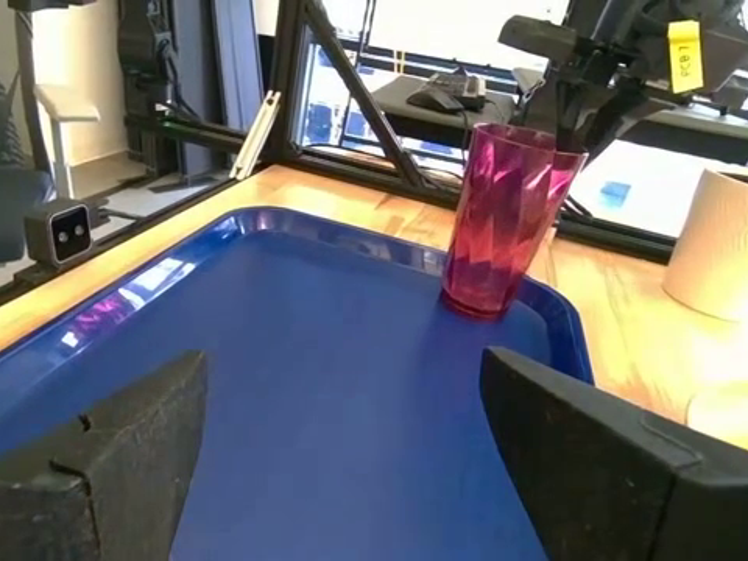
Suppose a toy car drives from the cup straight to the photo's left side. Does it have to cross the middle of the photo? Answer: yes
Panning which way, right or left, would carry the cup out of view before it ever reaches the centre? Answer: left
